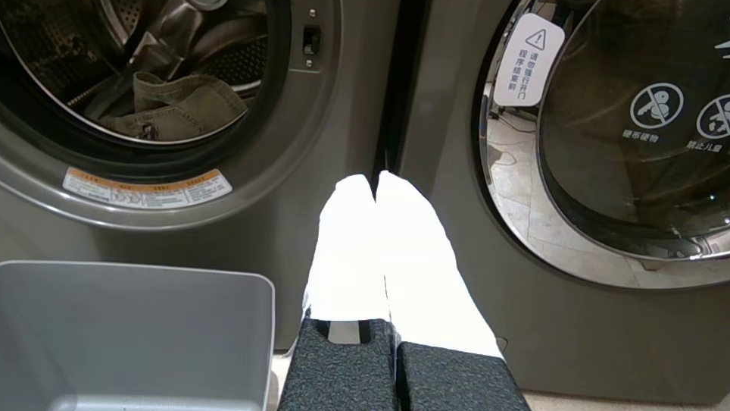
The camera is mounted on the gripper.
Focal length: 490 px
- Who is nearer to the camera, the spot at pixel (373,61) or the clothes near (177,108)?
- the spot at pixel (373,61)
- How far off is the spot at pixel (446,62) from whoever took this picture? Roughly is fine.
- 58 cm
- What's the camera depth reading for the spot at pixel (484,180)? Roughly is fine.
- 65 cm
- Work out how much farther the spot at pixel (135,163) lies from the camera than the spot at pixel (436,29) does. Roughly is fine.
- 14 cm
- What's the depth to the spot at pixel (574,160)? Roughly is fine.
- 63 cm
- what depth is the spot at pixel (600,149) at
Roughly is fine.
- 62 cm
